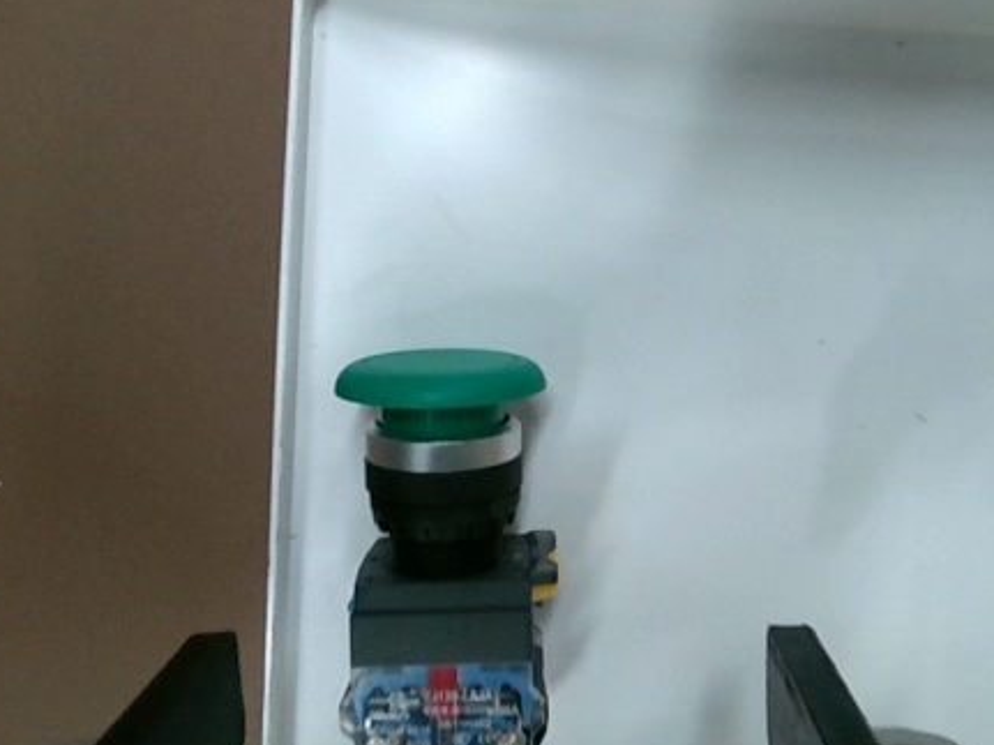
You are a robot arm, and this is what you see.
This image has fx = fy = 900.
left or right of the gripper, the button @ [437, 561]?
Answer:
Left
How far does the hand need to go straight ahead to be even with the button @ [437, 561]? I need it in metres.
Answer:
Around 0.028 metres
